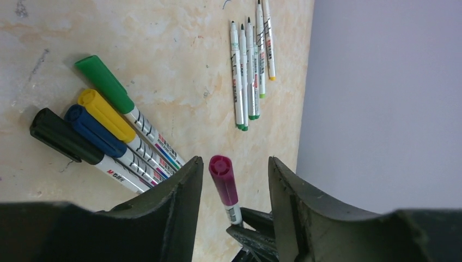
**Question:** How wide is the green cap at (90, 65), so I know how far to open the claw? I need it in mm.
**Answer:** 13mm

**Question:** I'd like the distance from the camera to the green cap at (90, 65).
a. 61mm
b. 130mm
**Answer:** b

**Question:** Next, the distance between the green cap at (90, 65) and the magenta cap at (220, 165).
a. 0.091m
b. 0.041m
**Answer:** a

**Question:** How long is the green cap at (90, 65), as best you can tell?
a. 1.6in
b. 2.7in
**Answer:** a

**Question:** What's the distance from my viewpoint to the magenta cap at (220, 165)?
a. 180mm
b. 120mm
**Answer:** b

